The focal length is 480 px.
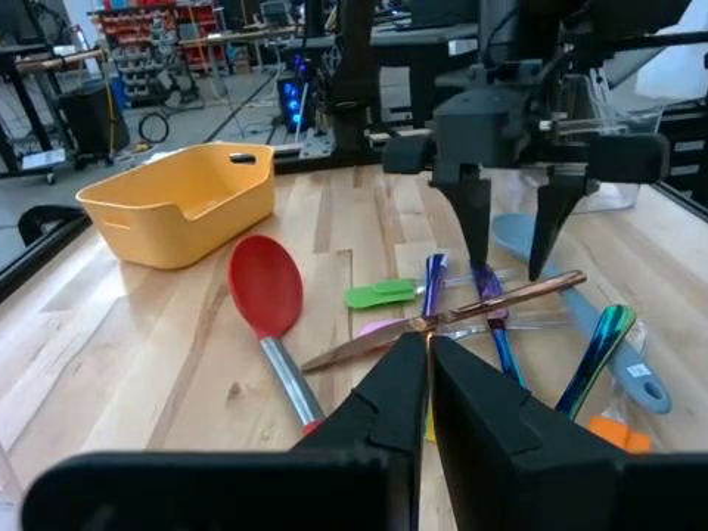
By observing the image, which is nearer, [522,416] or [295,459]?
[295,459]

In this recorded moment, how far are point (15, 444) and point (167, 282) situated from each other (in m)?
0.160

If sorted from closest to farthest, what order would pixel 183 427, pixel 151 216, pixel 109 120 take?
pixel 183 427 < pixel 151 216 < pixel 109 120

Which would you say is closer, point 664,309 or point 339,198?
point 664,309

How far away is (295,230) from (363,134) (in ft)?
0.942

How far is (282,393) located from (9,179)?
3.679m

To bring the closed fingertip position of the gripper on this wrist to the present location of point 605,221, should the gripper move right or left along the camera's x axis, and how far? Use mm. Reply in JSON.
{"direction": "right", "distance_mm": 230}

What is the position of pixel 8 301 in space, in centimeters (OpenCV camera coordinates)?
(-30.5, 3.2, 43.7)

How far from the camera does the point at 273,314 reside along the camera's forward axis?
0.366 meters

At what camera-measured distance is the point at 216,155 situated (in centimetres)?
64.0

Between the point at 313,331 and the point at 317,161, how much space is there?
0.380 m

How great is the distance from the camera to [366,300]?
37.6 cm

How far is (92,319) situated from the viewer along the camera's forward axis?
1.277 feet

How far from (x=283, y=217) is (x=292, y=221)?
1.9 centimetres

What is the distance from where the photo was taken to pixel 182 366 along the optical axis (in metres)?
0.325

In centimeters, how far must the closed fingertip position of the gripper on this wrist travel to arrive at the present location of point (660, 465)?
7.5

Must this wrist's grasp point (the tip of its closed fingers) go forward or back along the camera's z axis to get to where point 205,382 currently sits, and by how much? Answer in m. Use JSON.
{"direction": "forward", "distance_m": 0.199}

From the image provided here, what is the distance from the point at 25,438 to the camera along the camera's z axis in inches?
11.76

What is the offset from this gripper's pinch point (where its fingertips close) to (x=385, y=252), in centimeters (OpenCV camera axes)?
(1.3, -3.2, 33.4)

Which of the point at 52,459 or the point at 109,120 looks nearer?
the point at 52,459

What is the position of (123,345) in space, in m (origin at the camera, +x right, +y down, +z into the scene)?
(-0.167, 0.058, 0.355)

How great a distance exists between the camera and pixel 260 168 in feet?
1.971

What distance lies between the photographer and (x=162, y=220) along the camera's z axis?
0.452 m

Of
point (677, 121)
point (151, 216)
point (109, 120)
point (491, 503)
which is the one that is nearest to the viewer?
point (491, 503)

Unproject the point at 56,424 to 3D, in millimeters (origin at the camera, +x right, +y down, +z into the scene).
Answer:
(-184, 98, 303)

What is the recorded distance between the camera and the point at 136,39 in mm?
3687

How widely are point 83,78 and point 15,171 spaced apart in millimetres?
797
